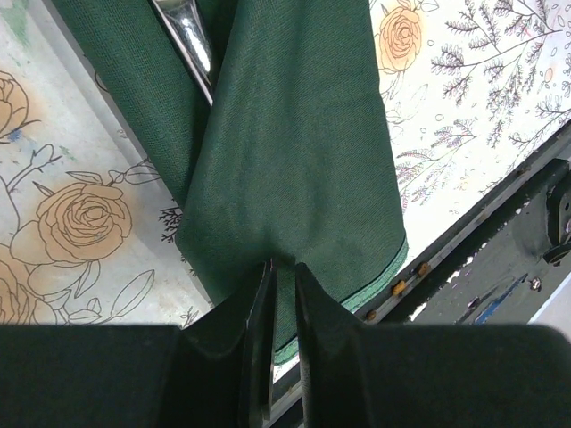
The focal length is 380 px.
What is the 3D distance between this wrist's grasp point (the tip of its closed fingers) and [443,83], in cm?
12.5

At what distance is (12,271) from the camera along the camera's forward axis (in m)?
0.113

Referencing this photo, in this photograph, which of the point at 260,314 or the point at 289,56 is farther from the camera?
the point at 289,56

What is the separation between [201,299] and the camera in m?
0.150

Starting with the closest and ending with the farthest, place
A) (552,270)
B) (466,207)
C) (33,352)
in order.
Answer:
(33,352), (466,207), (552,270)

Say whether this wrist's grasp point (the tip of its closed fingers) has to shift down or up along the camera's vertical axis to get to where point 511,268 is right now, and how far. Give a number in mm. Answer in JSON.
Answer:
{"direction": "down", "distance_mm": 21}

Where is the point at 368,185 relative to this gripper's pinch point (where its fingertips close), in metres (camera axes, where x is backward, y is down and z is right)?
(0.000, -0.031, 0.033)

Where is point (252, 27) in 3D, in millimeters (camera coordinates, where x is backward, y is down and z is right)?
(-111, -54, -9)

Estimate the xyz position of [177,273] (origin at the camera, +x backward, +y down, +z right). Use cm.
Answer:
(-14.1, 2.2, -4.0)

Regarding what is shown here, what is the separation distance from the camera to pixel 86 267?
0.405ft

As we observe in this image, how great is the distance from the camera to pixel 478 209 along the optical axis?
25.1 cm

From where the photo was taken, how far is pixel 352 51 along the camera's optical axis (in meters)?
0.135

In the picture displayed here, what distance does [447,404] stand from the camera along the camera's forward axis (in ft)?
0.098

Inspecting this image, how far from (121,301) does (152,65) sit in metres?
0.079

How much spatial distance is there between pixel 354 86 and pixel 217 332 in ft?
0.332

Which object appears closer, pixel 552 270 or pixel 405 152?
pixel 405 152

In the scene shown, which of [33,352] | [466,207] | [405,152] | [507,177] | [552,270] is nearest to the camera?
[33,352]

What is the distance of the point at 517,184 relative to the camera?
277 mm

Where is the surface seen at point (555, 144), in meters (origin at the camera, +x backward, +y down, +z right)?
(-0.297, -0.055, 0.212)

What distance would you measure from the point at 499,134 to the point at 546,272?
0.154 metres

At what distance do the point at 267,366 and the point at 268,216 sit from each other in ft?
0.159

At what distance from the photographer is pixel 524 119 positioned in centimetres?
24.0

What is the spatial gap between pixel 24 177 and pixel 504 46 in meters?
0.235

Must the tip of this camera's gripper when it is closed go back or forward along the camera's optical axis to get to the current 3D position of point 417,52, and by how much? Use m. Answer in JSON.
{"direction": "forward", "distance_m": 0.027}

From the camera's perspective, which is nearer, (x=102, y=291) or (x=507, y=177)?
(x=102, y=291)

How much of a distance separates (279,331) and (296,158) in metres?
0.066

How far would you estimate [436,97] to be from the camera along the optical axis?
0.191m
